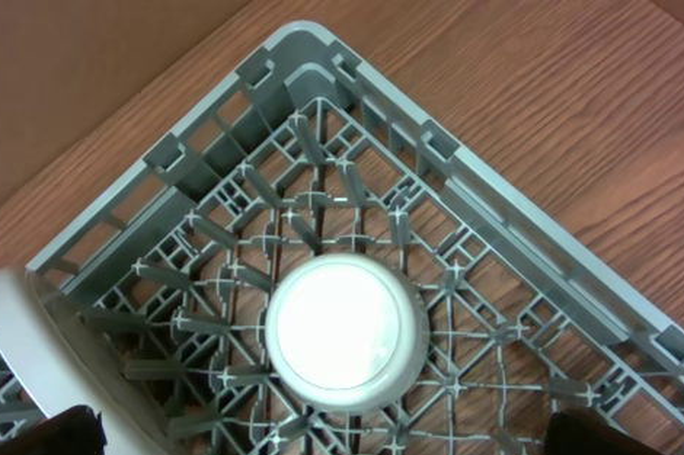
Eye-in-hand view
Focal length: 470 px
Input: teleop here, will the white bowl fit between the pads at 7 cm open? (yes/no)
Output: No
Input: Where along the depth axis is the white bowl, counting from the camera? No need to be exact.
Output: 30 cm
